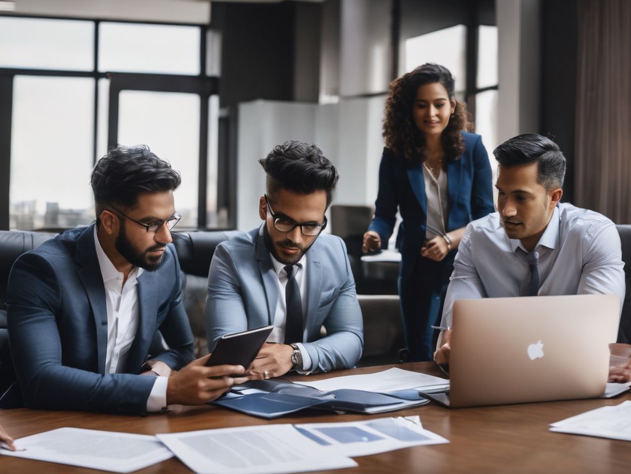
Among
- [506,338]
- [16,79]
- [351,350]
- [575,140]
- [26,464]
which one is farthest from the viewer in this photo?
[16,79]

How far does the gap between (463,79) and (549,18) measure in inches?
38.6

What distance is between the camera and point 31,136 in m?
7.75

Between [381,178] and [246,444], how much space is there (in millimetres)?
1928

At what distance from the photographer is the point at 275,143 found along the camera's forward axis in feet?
23.8

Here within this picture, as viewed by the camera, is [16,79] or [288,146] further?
[16,79]

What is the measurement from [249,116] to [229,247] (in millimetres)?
5449

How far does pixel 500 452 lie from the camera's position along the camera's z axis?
3.91 feet

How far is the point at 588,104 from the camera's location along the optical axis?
479 centimetres

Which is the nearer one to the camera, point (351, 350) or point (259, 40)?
point (351, 350)

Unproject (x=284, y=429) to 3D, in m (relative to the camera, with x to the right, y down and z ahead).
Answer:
(-0.06, 0.35, 1.27)

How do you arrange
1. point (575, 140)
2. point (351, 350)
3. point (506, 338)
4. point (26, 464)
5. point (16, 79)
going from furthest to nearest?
point (16, 79) > point (575, 140) > point (351, 350) > point (506, 338) > point (26, 464)

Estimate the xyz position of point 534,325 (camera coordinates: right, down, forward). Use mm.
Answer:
(453, 183, 1473)

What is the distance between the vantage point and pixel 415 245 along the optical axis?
283cm

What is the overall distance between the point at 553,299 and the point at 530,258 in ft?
2.43

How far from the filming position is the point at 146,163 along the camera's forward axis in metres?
1.83

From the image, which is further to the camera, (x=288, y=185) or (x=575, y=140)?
(x=575, y=140)

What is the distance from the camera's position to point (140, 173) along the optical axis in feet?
5.90

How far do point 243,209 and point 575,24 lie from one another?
3625mm

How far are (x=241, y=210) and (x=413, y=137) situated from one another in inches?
178

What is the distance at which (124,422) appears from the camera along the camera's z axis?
1352 mm

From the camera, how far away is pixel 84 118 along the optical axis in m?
7.96

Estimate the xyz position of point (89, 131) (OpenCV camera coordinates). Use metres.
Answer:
(-2.54, -1.19, 7.95)
